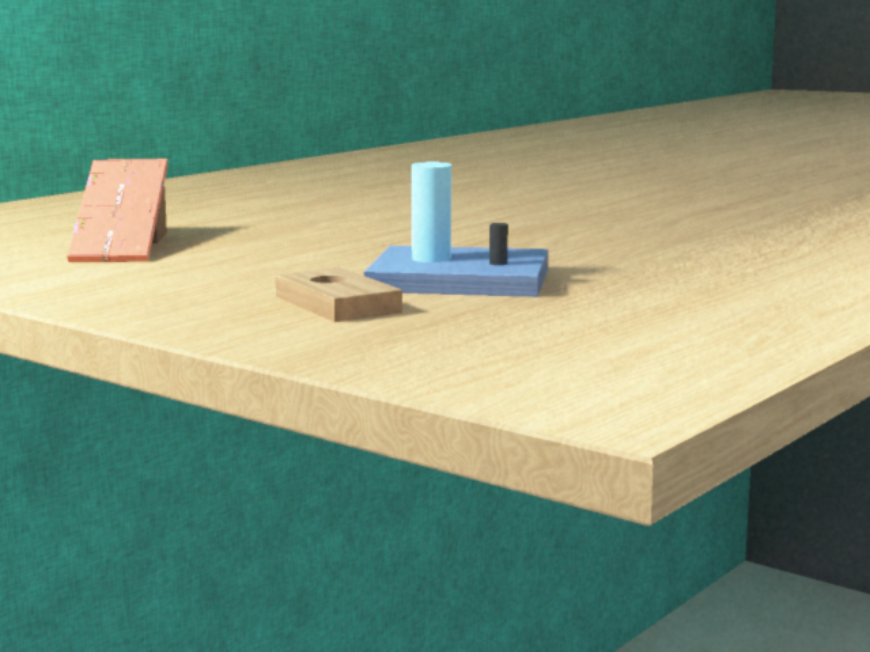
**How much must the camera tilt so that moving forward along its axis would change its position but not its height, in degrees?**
14 deg

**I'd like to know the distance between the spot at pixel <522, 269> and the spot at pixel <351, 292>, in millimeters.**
126 millimetres

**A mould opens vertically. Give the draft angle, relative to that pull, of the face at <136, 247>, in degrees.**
62 deg

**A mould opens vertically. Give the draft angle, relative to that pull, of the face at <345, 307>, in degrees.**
0 deg

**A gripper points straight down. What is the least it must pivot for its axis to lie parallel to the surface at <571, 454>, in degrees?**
0 deg

